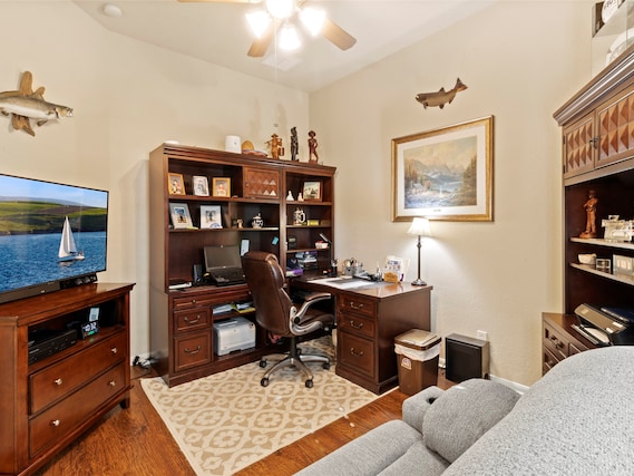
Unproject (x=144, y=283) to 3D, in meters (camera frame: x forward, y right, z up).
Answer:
(3.16, -1.65, -0.44)

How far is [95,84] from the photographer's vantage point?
9.29 feet

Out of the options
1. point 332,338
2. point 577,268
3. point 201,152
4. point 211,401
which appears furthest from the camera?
point 332,338

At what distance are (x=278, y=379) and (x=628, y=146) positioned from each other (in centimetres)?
273

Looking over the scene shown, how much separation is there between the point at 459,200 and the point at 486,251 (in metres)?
0.49

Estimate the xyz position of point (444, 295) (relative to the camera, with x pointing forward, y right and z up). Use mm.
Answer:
(3028, 1155, -527)

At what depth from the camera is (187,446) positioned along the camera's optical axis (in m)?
1.99

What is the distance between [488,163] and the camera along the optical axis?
2.71 m

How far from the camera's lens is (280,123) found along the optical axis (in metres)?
4.14

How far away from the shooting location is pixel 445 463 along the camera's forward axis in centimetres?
99

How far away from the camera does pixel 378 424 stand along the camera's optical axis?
7.35 ft

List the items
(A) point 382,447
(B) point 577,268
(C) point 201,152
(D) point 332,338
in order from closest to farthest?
(A) point 382,447 < (B) point 577,268 < (C) point 201,152 < (D) point 332,338

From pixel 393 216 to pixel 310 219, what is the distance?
119cm

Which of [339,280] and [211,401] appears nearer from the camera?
[211,401]

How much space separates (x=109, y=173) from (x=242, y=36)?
174 centimetres

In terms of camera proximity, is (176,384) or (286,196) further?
(286,196)

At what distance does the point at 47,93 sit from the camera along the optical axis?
2.47 metres

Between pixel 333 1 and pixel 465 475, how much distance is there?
3.01 metres

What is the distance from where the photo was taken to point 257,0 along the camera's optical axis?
205 cm

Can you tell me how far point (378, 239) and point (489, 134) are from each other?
56.4 inches

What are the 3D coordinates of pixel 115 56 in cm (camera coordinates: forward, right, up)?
(298, -182, 164)

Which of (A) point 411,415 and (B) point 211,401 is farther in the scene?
(B) point 211,401

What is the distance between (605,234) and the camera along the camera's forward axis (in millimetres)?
1819
